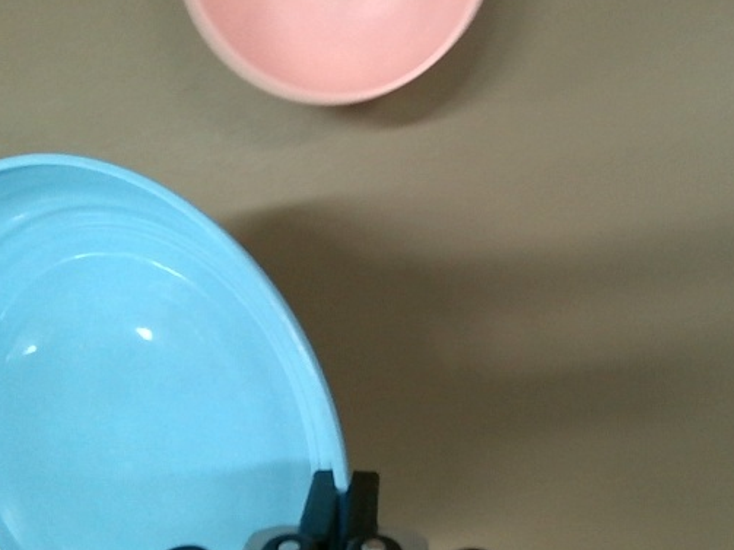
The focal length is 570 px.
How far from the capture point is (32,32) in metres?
0.318

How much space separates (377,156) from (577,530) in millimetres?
244

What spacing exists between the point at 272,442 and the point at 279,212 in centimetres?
16.8

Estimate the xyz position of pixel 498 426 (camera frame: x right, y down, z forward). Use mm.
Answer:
(75, 87, 318)

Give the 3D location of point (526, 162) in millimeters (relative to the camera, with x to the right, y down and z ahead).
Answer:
(84, -59, 298)

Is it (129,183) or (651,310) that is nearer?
(129,183)

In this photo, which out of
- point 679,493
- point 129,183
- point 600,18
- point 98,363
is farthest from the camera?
point 679,493

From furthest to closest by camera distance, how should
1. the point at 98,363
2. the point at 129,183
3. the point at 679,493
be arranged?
the point at 679,493, the point at 98,363, the point at 129,183

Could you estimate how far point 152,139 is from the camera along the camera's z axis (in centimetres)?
31.8

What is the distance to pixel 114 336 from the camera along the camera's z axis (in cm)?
18.8

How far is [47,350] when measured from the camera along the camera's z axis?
0.196 meters

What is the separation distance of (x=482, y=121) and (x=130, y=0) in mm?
198

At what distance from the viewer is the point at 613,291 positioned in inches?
11.80

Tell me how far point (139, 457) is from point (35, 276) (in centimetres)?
6.9

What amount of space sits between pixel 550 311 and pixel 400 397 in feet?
0.319

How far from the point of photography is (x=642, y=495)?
31.3 centimetres

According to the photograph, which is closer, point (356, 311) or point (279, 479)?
point (279, 479)

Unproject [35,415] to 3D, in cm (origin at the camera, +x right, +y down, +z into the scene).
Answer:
(-11.8, 5.0, 20.2)

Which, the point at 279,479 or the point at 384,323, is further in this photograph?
the point at 384,323

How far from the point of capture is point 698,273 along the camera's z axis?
0.960 feet

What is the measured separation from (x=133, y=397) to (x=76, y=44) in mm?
224

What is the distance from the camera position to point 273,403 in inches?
6.77

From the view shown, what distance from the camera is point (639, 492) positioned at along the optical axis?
0.313 m
